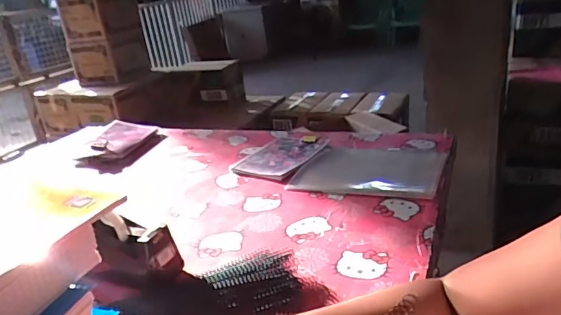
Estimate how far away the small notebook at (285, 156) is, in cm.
117.4
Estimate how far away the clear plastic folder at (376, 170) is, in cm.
105.5
